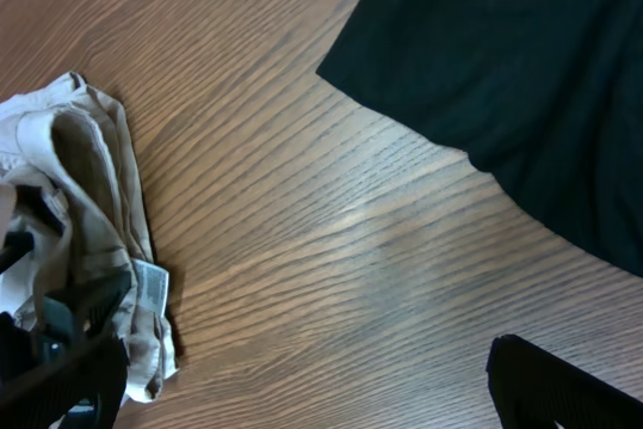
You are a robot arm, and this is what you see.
| forward reach from the gripper tips to the small white tag at (152,275) | 7.0 in. |
| the black garment at (537,83) lateral side vs the fingertips | Right. |
| the black garment at (537,83) along-axis distance ahead of gripper | 5.3 in. |
| Fingers up or down in cam image for the black garment at (537,83) | Up. |
| required lateral move for the small white tag at (152,275) | Left. |
